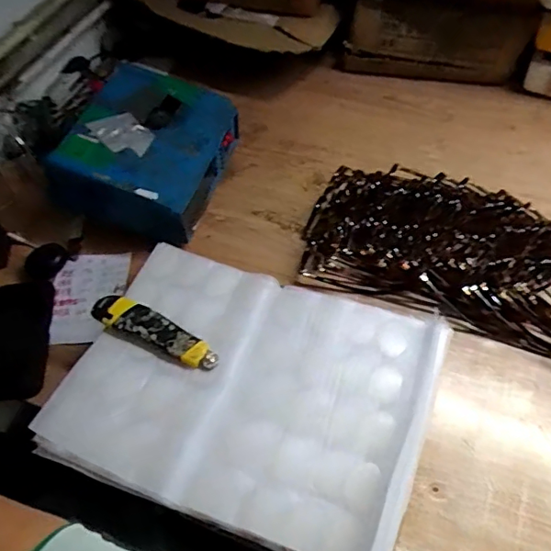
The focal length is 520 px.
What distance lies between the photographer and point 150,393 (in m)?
0.567

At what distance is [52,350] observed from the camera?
67.1cm

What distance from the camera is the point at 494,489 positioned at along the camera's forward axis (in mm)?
549

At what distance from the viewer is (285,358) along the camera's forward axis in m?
0.585

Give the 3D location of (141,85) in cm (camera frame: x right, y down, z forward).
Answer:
(-19.9, -28.2, 78.0)

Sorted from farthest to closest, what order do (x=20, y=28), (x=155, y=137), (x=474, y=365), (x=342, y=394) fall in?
(x=20, y=28), (x=155, y=137), (x=474, y=365), (x=342, y=394)

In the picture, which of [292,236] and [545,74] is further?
[545,74]

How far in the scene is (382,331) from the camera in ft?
1.944

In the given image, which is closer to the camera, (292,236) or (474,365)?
(474,365)

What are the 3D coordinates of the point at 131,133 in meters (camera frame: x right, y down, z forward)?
(-0.200, -0.197, 0.728)

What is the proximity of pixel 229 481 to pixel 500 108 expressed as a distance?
2.480 ft

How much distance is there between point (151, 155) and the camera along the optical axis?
27.95 inches

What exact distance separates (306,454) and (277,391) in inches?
2.93

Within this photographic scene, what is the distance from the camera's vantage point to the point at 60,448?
20.77 inches

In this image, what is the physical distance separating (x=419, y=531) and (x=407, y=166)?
21.10 inches

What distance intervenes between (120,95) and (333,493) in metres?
0.633

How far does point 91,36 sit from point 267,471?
77.3 centimetres

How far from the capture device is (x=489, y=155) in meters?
0.848

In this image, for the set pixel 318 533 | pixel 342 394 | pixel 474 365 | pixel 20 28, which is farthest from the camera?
pixel 20 28

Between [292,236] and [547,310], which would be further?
[292,236]

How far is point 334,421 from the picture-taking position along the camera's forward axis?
0.539m

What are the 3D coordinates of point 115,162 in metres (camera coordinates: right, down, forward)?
(-0.213, -0.151, 0.697)

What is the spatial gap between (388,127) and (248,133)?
240mm
